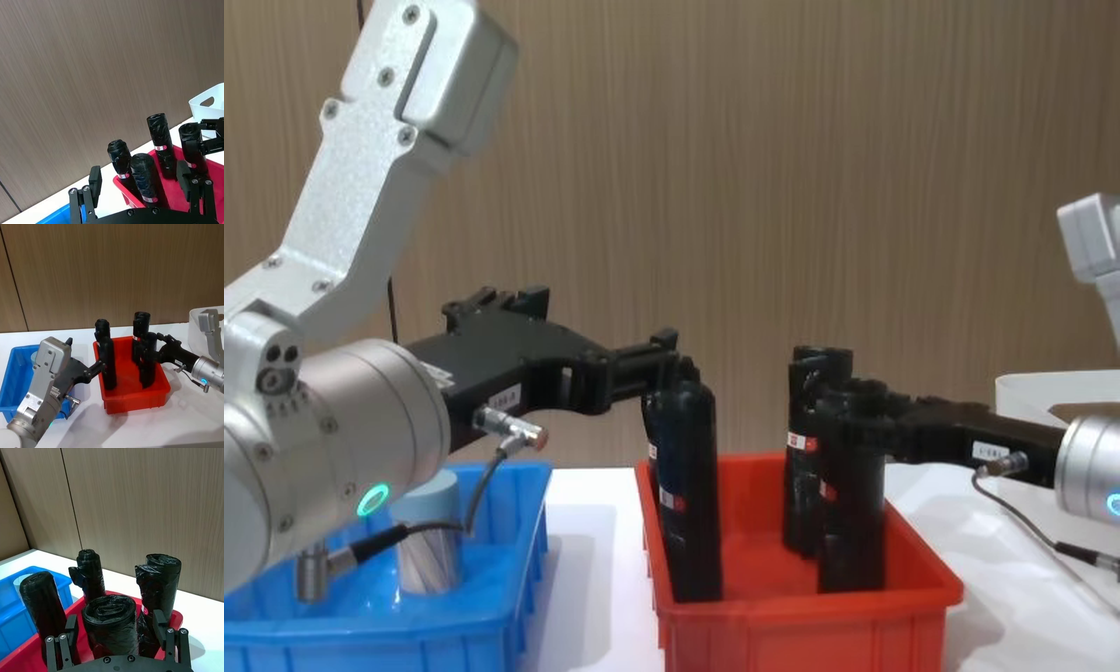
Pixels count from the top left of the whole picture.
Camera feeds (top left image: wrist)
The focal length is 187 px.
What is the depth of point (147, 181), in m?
0.298
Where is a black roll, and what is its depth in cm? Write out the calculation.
Pixel: (145, 182)
Edges: (136, 186), (160, 178)
Size in the image = sqrt((160 - 136)^2 + (186 - 178)^2) = 25 px
True size: about 4.2 cm
Depth = focal length * true size / size in the image = 187 * 4.2 / 25 = 31.4 cm
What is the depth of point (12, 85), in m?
0.455
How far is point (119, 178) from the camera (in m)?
0.404
